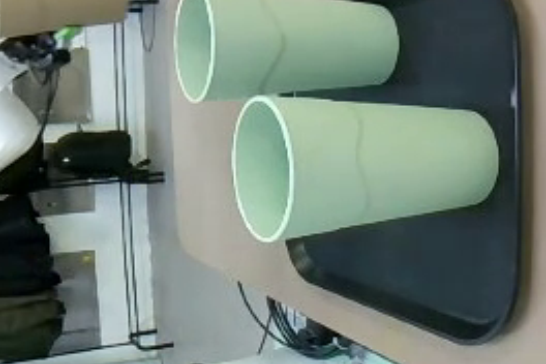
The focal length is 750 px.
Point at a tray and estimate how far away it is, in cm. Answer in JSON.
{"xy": [437, 274], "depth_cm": 55.6}
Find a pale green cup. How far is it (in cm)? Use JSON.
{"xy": [323, 166], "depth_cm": 41.1}
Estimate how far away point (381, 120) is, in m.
0.44
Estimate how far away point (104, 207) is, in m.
4.03
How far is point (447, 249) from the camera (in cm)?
54.2
